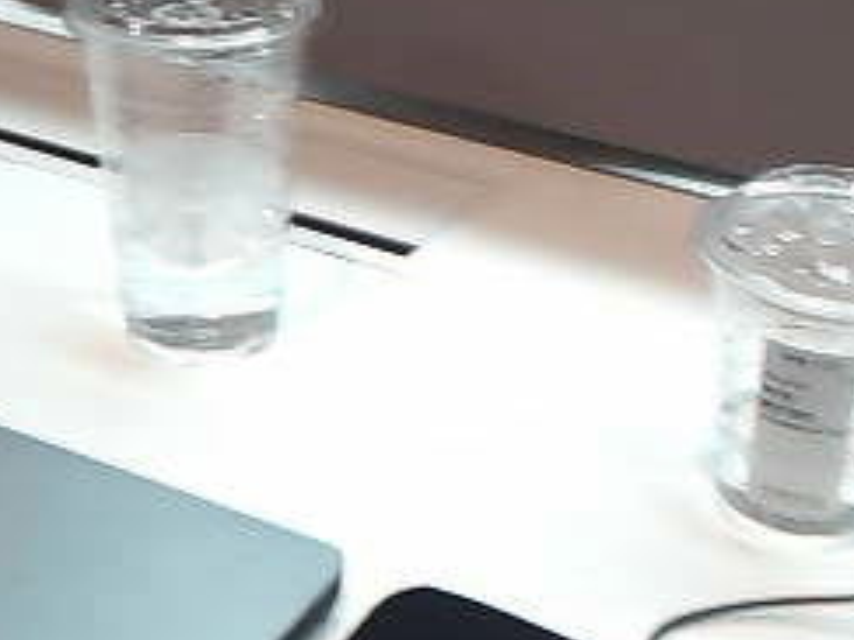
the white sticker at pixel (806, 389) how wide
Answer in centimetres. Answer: 2.8 cm
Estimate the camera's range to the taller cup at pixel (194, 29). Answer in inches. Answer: 22.6 in
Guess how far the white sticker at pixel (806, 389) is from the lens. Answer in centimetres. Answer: 51.4 cm
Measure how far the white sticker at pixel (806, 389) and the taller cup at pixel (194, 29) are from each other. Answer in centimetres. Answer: 25.0 cm
